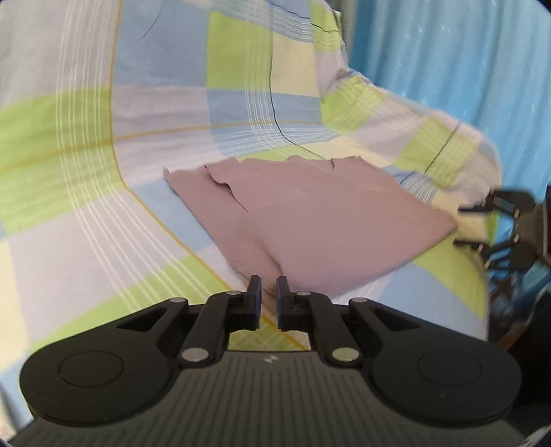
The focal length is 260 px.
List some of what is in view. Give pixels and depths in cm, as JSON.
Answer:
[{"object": "mauve garment", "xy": [310, 220], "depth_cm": 28.2}, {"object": "bed", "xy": [85, 144], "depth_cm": 24.0}]

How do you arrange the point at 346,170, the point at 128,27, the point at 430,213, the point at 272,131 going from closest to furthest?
the point at 128,27, the point at 430,213, the point at 346,170, the point at 272,131

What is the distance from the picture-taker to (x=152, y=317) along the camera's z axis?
8.3 centimetres

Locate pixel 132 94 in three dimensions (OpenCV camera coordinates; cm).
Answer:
(-18.3, -16.5, 27.0)

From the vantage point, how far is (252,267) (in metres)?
0.210

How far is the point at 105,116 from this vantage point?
0.250m

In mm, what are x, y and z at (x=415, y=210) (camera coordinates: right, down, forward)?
(233, -14, 366)

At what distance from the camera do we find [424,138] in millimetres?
529

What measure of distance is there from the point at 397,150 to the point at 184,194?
514 millimetres

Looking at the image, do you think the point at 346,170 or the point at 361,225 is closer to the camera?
the point at 361,225

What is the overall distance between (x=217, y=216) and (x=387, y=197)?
26.9cm

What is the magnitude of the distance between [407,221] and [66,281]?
0.410 m

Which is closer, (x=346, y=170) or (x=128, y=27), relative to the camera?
(x=128, y=27)

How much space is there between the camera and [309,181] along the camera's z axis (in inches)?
14.35

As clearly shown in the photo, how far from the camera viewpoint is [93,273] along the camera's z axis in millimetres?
175

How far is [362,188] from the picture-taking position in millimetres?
379

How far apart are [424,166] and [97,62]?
667 millimetres

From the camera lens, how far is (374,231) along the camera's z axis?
0.950 feet
